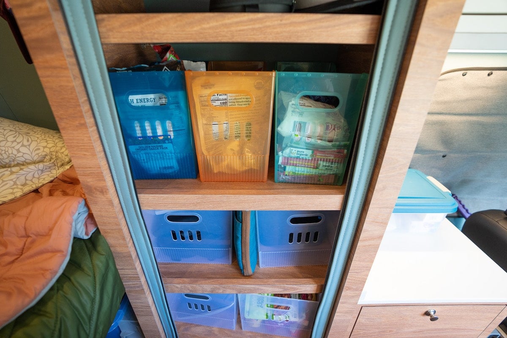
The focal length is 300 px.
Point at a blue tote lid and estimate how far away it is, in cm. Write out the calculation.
Pixel: (423, 196)
Edges: (401, 190), (457, 205)
Apparent size = sqrt((457 - 401)^2 + (205 - 190)^2) = 58 px
True size ≈ 16.8 cm
Distance from the camera = focal length * true size / apparent size = 300 * 16.8 / 58 = 86.9 cm
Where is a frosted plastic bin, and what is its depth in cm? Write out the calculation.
Pixel: (315, 125)
Edges: (302, 182), (327, 73)
Apparent size = sqrt((327 - 302)^2 + (182 - 73)^2) = 112 px
True size ≈ 23.0 cm
Distance from the camera = focal length * true size / apparent size = 300 * 23.0 / 112 = 61.6 cm
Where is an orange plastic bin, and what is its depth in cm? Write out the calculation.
Pixel: (231, 124)
Edges: (227, 72), (235, 180)
Apparent size = sqrt((235 - 227)^2 + (180 - 72)^2) = 108 px
True size ≈ 22.1 cm
Distance from the camera = focal length * true size / apparent size = 300 * 22.1 / 108 = 61.4 cm
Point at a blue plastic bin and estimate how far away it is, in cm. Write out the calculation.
Pixel: (155, 124)
Edges: (139, 72), (172, 177)
Apparent size = sqrt((172 - 139)^2 + (177 - 72)^2) = 110 px
True size ≈ 22.8 cm
Distance from the camera = focal length * true size / apparent size = 300 * 22.8 / 110 = 62.2 cm
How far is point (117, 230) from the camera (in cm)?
63.6
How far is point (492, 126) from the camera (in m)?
1.014
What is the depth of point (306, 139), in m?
0.631
